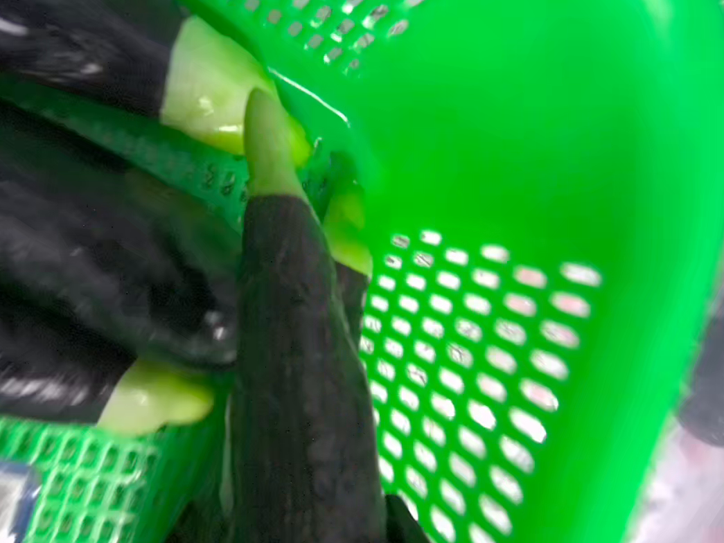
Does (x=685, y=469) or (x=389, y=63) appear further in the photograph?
(x=685, y=469)

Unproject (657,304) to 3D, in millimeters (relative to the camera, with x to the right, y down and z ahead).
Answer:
(63, 6, 115)

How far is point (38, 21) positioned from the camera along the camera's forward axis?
0.089 meters

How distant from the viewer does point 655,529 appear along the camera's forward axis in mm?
302

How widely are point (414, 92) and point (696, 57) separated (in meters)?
0.060

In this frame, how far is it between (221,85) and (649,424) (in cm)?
12.1

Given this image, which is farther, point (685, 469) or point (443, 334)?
point (685, 469)

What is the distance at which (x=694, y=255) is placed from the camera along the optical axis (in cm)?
11.4

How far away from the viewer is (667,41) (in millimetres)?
101

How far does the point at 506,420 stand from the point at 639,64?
0.081 metres

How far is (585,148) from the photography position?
118 millimetres

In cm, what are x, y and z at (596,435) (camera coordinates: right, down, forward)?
(5.1, 3.4, 11.6)

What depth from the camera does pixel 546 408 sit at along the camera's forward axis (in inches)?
4.84

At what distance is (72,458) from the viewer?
140mm

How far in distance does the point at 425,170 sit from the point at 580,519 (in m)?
0.093

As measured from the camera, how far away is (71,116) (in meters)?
0.122

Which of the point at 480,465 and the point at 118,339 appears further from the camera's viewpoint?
the point at 480,465

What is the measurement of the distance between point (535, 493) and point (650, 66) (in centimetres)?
9.1

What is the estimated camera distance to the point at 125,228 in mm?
103

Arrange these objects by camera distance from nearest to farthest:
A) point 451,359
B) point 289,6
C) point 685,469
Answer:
point 289,6, point 451,359, point 685,469

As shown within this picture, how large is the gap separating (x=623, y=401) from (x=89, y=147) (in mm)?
136

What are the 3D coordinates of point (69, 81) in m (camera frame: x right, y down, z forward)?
(-0.068, -0.041, 0.098)

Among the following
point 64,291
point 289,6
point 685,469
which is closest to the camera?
point 64,291
